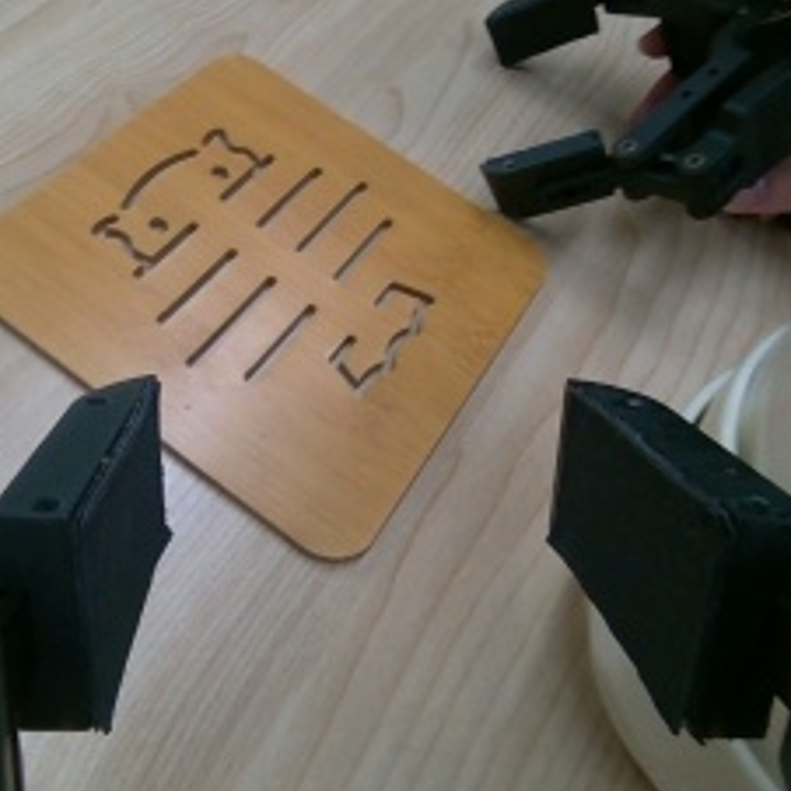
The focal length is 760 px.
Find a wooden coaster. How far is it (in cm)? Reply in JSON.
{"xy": [239, 260], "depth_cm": 23.2}
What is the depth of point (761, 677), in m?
0.074
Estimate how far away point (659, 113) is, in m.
0.232
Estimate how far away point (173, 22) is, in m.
0.284
